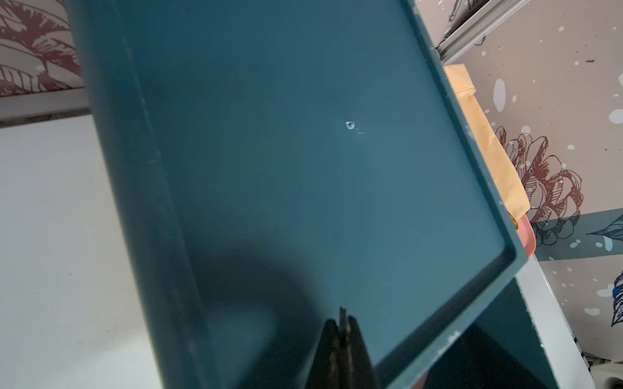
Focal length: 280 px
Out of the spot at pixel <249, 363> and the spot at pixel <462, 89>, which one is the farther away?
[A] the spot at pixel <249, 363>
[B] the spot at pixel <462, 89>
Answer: [B] the spot at pixel <462, 89>
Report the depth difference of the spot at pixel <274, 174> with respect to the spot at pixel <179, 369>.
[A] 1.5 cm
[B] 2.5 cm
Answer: [B] 2.5 cm
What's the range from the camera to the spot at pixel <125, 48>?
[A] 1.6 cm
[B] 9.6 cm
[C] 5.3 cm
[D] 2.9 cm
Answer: [B] 9.6 cm
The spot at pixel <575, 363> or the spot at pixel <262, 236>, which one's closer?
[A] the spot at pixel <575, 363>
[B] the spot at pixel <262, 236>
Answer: [B] the spot at pixel <262, 236>
